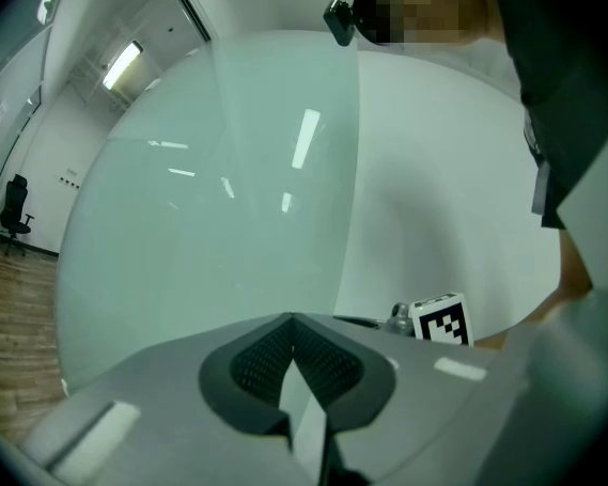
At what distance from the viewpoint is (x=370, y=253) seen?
37.2 cm

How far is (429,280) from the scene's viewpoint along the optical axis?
275 mm

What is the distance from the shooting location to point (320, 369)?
7.7 centimetres

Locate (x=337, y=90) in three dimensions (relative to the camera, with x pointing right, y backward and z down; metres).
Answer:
(0.144, -0.491, -0.611)

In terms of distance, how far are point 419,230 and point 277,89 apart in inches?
26.38

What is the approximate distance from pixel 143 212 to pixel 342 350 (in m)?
0.606

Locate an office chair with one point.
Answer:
(15, 210)

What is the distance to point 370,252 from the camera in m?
0.372

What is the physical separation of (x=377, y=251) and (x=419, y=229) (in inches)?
4.15

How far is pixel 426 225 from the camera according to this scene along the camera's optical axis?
30.2 cm

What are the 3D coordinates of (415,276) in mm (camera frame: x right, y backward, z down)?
(229, -296, 69)

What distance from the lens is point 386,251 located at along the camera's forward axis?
351 mm

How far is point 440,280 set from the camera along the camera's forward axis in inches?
10.22

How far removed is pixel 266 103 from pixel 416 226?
1.982ft

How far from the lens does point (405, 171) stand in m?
0.354
